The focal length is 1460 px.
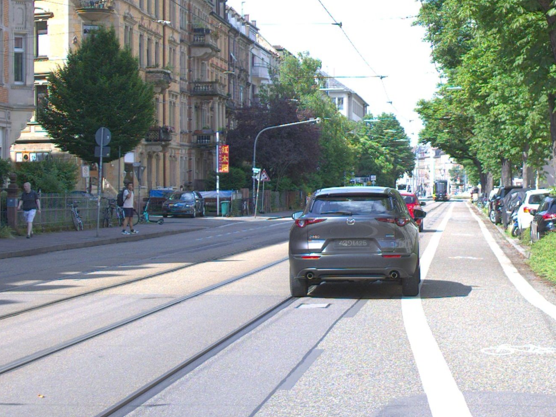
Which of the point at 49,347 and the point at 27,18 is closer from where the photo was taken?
the point at 49,347

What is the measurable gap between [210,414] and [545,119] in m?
41.8

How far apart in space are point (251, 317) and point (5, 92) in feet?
148

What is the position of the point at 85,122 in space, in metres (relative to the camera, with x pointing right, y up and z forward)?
(-8.81, 3.92, 66.78)

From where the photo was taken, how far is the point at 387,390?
11157 mm

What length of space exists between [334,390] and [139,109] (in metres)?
56.8

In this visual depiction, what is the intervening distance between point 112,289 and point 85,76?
155 feet

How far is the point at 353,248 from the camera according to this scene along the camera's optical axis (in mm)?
19307

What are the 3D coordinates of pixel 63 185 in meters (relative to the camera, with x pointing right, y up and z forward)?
(-7.30, 0.78, 49.67)

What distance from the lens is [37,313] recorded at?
17928 millimetres

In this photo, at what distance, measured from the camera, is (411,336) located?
15.0m

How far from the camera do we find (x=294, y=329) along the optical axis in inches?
621

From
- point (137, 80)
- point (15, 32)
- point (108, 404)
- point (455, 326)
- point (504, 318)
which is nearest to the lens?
point (108, 404)

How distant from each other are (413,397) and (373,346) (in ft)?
11.4

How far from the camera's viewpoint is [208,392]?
10876 mm

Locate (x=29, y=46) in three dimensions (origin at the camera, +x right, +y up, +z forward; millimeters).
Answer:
(-10830, 7007, 63535)

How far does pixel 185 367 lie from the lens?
491 inches

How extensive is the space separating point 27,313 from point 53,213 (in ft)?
97.1

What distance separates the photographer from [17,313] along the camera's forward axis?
17.9 metres

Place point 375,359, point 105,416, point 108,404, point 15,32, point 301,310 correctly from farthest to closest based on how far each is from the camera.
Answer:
point 15,32 → point 301,310 → point 375,359 → point 108,404 → point 105,416

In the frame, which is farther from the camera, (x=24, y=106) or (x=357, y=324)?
(x=24, y=106)

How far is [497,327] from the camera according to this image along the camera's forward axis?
15.8 meters

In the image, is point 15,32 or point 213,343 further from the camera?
point 15,32
